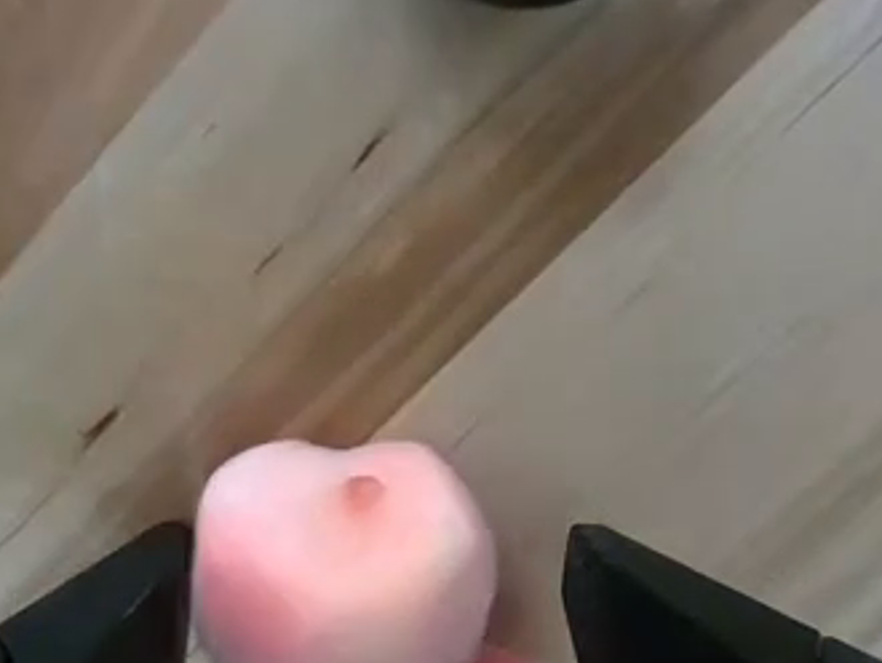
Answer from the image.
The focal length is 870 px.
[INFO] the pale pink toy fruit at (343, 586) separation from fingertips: 2.7 centimeters
